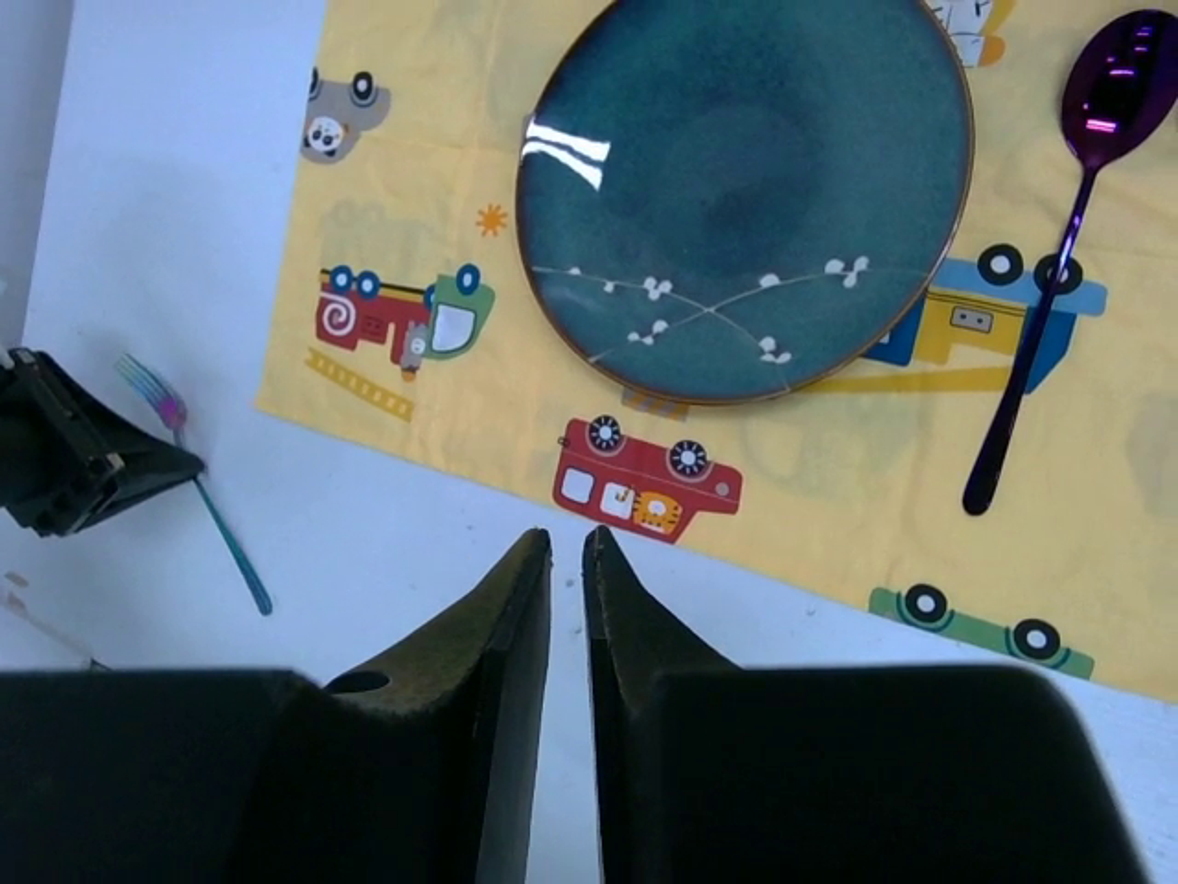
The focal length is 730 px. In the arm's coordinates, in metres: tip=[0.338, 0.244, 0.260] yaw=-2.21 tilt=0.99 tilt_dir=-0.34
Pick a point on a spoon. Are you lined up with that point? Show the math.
Spoon: at (1123, 83)
Spot straight below the gripper: (774, 506)
Offset right in the picture ≈ 0.147 m
Offset up in the picture ≈ 0.170 m
Picture right, in the arm's axes = (cos(yaw), sin(yaw)) = (cos(-2.21), sin(-2.21)) = (-0.597, -0.803)
Picture up, in the arm's axes = (-sin(yaw), cos(yaw)) = (0.803, -0.597)
Move = offset right × picture right + offset up × picture up = 0.147 × (-0.597, -0.803) + 0.170 × (0.803, -0.597) = (0.049, -0.220) m
Target = tip + move = (0.338, 0.244) + (0.049, -0.220) = (0.387, 0.024) m
Distance to move = √(0.049² + (-0.220)²) = 0.225 m
Lined up (within 0.02 m)? 0.225 ≥ 0.02, so no
